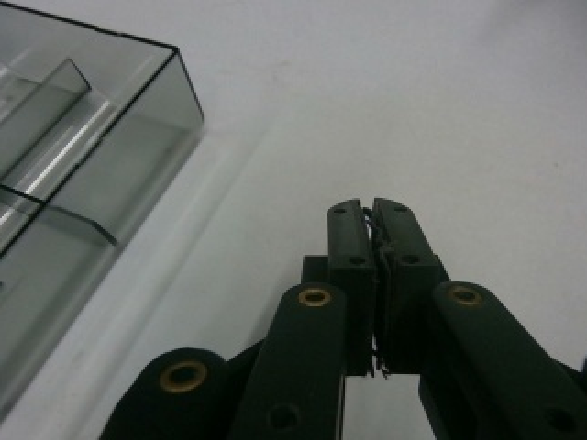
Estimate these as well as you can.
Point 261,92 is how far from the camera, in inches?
The camera is 7.4 in from point 261,92.

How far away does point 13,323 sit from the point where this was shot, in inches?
4.6 in.

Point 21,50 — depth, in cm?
Estimated at 18.3 cm.

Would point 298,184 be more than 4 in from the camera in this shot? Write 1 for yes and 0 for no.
1

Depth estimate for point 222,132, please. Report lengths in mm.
Maybe 179 mm.

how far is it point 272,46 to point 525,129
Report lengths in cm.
Around 12.7 cm.

